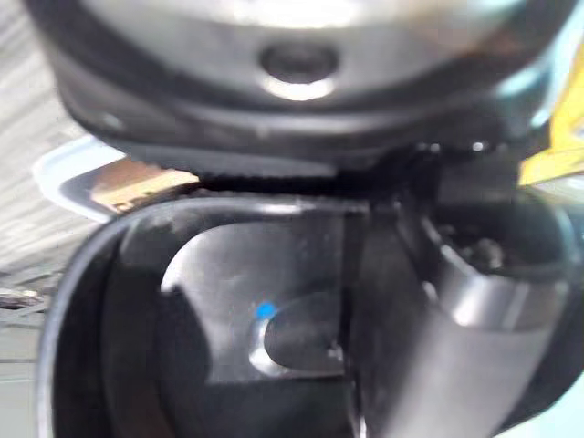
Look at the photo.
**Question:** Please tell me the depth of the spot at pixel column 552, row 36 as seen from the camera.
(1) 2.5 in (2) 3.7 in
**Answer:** (2) 3.7 in

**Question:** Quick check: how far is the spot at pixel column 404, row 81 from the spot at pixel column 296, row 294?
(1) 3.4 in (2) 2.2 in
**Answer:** (1) 3.4 in

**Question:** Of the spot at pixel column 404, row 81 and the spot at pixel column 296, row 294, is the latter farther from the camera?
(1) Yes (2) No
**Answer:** (1) Yes

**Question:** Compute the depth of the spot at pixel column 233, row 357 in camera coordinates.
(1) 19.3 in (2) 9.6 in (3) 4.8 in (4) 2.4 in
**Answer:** (3) 4.8 in

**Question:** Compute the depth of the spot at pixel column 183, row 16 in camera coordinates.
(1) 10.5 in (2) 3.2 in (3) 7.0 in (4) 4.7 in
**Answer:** (2) 3.2 in

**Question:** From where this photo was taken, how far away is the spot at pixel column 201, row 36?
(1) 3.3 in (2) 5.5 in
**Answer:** (1) 3.3 in

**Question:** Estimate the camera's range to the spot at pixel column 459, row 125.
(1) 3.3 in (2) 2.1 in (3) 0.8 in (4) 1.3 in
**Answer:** (1) 3.3 in

